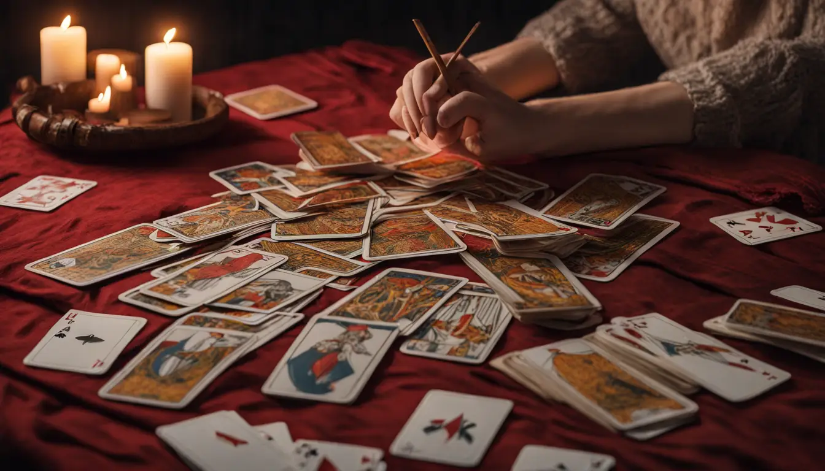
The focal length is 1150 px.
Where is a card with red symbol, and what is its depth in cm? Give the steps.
Pixel: (764, 225)
Edges: (710, 221), (821, 226)
Apparent size = √((821 − 710)² + (226 − 221)²) = 111 px
Physical size ≈ 9.0 cm
Depth = focal length × physical size ÷ apparent size = 1150 × 9.0 ÷ 111 = 93.2 cm
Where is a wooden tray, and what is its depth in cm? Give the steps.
Pixel: (81, 134)
Edges: (11, 113), (221, 126)
Apparent size = √((221 − 11)² + (126 − 113)²) = 210 px
Physical size ≈ 19.1 cm
Depth = focal length × physical size ÷ apparent size = 1150 × 19.1 ÷ 210 = 104.6 cm
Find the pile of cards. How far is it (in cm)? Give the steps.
Pixel: (599, 387)
Edges: (498, 357), (691, 420)
Apparent size = √((691 − 498)² + (420 − 357)²) = 203 px
Physical size ≈ 13.1 cm
Depth = focal length × physical size ÷ apparent size = 1150 × 13.1 ÷ 203 = 74.2 cm
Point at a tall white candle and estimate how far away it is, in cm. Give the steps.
Pixel: (170, 78)
Edges: (166, 33), (175, 121)
Apparent size = √((175 − 166)² + (121 − 33)²) = 88 px
Physical size ≈ 8.6 cm
Depth = focal length × physical size ÷ apparent size = 1150 × 8.6 ÷ 88 = 112.4 cm
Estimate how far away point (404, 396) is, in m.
0.745
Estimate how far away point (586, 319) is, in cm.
81.5
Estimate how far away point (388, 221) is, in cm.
93.6
